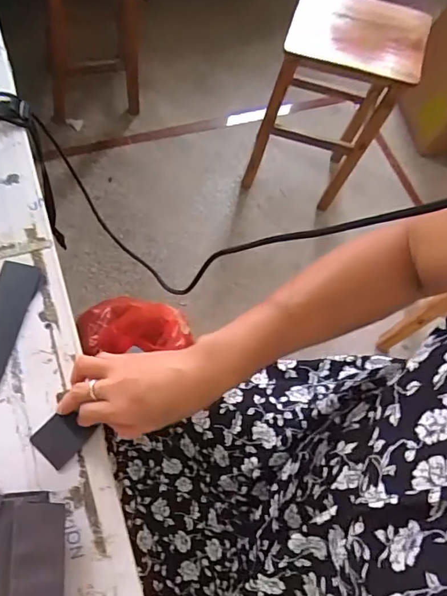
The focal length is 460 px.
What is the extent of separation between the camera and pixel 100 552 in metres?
0.383

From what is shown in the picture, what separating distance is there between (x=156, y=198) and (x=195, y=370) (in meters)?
1.183

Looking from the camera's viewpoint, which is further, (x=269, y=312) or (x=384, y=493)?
(x=269, y=312)

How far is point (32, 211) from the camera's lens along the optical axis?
1.769ft

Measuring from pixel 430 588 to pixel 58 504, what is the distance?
29.2 centimetres

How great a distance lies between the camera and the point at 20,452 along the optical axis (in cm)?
40.7

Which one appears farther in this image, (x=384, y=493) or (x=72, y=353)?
(x=72, y=353)

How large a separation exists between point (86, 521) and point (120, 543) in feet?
0.125

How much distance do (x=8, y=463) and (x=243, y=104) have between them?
7.091ft

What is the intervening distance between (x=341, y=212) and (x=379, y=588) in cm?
152.1

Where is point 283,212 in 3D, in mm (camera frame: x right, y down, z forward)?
(165, -253, 1611)

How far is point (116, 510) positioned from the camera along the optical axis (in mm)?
407

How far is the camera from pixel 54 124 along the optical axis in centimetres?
161.2

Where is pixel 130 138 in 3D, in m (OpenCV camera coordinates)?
(-0.339, -0.515, 1.606)

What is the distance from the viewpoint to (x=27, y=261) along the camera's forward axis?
505mm

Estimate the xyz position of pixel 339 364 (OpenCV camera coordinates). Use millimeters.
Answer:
(143, 97, 645)

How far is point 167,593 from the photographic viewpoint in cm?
59.7

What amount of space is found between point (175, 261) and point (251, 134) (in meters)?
0.617

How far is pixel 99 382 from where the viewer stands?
1.296 ft

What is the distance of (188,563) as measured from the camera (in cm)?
61.9
